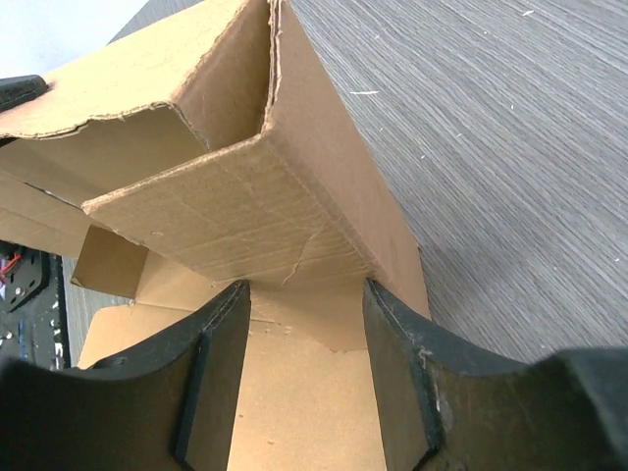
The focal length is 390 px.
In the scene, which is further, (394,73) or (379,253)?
(394,73)

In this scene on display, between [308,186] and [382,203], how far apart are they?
8.0 cm

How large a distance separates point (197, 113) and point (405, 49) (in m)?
0.27

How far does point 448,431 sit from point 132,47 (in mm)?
143

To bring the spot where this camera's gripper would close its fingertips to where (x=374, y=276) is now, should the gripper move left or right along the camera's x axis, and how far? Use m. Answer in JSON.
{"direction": "right", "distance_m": 0.026}

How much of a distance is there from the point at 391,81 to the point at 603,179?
0.16 metres

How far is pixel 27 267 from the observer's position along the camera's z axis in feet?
1.49

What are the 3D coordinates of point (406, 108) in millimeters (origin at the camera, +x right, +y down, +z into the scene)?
(73, -99, 288)

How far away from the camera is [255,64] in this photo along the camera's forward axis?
0.361 feet

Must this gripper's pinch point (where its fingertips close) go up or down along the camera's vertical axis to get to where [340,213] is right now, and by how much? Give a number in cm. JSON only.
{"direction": "up", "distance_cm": 2.5}

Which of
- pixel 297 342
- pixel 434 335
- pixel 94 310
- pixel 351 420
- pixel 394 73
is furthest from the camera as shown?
pixel 94 310

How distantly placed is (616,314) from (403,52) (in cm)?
23.4

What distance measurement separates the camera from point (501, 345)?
8.19 inches

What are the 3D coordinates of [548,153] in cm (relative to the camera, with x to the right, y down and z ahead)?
(14.4, -5.2, 23.0)

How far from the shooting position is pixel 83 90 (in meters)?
0.12

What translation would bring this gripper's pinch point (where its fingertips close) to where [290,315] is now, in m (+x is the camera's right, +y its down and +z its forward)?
(-0.006, 0.017, 0.030)

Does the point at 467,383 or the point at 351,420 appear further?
the point at 351,420

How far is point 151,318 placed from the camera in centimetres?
32.6

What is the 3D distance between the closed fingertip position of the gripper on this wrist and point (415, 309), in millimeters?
66

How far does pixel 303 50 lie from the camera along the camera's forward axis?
12.3cm

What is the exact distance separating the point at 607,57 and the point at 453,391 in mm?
273

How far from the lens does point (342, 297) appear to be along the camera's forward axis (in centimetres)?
16.0

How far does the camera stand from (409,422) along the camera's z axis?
0.260 feet

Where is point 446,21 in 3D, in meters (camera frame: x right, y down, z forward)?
(0.108, -0.170, 0.297)

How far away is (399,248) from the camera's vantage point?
18.5 centimetres

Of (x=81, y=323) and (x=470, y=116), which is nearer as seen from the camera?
(x=470, y=116)

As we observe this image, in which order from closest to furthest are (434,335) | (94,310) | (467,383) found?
(467,383), (434,335), (94,310)
